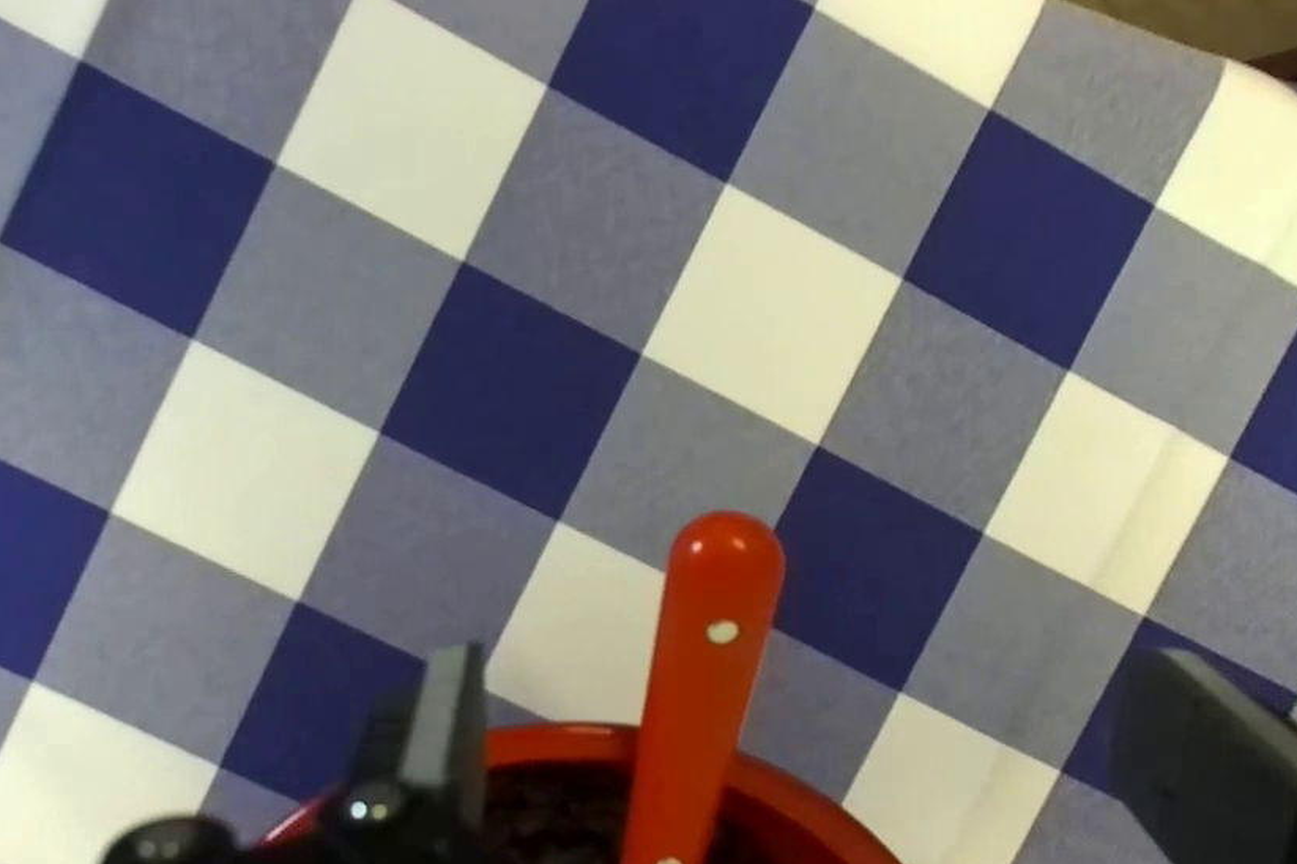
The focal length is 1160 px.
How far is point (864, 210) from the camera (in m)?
0.254
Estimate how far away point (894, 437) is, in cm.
26.1
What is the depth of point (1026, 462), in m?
0.264
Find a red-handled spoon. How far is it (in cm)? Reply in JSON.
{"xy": [727, 565], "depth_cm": 17.9}
